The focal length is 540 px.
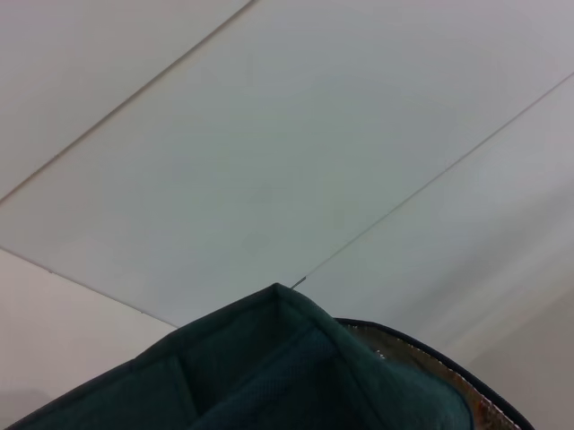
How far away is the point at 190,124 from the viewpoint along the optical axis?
0.42m

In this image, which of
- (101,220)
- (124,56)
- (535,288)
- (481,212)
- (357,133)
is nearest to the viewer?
(124,56)

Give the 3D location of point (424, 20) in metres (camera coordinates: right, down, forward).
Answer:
(0.121, -0.167, 0.465)

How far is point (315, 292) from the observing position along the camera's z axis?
29.10 inches

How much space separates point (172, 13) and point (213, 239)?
0.24 metres

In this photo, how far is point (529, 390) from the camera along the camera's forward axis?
5.258 feet

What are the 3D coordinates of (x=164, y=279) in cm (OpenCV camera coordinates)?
(-11.6, 6.2, 54.6)

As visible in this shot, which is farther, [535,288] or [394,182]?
[535,288]

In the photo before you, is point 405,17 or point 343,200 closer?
point 405,17

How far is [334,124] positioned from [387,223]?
0.23m

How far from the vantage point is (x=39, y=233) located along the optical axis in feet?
1.38

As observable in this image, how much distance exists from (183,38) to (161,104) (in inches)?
2.04

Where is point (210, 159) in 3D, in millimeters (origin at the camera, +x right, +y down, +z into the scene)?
(-59, -49, 456)

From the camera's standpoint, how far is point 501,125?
67.1 centimetres

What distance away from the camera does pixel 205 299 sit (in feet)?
2.01

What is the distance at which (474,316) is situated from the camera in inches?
49.87

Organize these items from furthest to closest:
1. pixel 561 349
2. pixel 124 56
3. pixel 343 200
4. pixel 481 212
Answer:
pixel 561 349
pixel 481 212
pixel 343 200
pixel 124 56

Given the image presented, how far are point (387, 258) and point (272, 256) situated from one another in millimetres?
231

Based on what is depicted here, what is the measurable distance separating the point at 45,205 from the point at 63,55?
123 mm

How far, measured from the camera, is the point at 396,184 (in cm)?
64.2

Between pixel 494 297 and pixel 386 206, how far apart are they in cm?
69.1

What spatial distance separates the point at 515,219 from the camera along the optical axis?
3.060ft

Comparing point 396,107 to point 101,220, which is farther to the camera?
point 396,107
